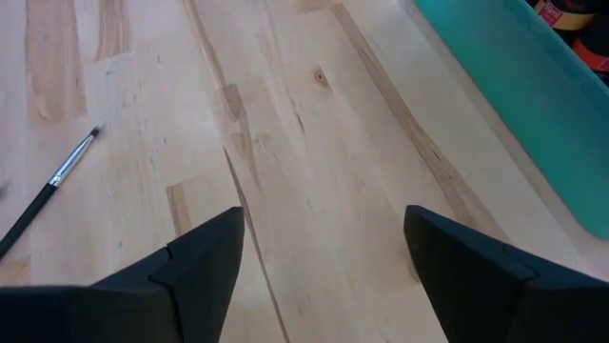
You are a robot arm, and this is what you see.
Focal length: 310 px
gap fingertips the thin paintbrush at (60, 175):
19.8 centimeters.
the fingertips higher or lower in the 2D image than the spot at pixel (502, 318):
Higher.
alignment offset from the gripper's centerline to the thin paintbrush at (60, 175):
17.3 centimeters left, 2.1 centimeters down.
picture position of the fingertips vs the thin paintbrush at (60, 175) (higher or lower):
Lower.
